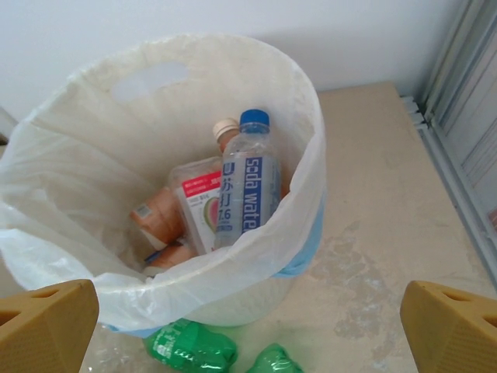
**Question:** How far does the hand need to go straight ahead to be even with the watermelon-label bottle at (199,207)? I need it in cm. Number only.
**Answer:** 20.2

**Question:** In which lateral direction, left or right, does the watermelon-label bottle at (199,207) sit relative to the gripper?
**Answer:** left

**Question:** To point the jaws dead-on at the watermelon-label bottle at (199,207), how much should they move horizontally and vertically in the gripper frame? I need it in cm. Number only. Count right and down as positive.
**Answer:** (-5.1, 9.0)

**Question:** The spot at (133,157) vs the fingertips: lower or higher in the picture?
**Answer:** higher

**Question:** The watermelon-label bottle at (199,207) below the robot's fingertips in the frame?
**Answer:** no

